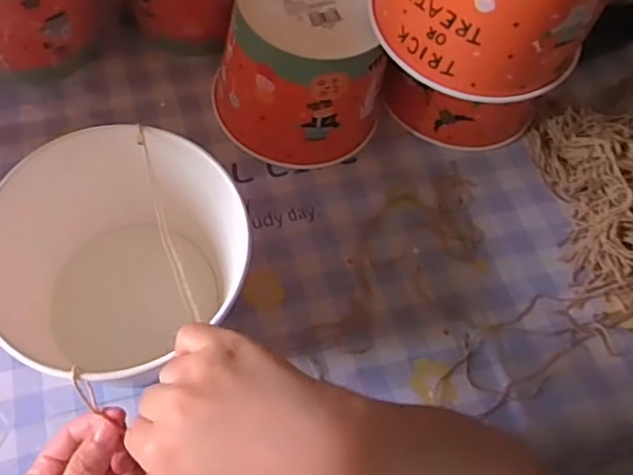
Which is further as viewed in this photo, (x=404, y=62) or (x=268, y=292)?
(x=268, y=292)

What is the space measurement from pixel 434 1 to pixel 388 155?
202mm

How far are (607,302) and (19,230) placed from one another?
48.6cm

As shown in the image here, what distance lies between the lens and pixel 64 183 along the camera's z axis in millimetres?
380

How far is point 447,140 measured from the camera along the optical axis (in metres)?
0.567

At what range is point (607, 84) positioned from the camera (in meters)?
0.642

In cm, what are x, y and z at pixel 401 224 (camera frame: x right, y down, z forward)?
(7.3, -1.6, 53.4)

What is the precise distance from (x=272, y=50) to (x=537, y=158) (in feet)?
0.985

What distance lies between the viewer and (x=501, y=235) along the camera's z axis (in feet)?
1.821

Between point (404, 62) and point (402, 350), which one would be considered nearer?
point (404, 62)

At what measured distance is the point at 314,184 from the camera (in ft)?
1.757

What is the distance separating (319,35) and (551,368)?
32.5 cm

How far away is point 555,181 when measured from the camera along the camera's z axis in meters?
0.577

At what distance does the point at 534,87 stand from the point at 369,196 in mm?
171

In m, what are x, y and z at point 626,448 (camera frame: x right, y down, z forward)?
(0.247, 0.166, 0.531)

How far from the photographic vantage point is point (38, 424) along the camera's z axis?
416 millimetres

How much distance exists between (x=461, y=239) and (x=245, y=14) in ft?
0.901

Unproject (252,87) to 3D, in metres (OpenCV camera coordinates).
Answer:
(-0.055, -0.128, 0.465)

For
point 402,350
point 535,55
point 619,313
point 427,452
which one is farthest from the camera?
point 619,313

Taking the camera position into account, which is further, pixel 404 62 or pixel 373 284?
pixel 373 284

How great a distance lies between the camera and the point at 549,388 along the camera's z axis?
49.9cm

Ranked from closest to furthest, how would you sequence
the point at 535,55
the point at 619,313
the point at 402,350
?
the point at 535,55
the point at 402,350
the point at 619,313

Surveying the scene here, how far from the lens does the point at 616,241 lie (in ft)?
1.744
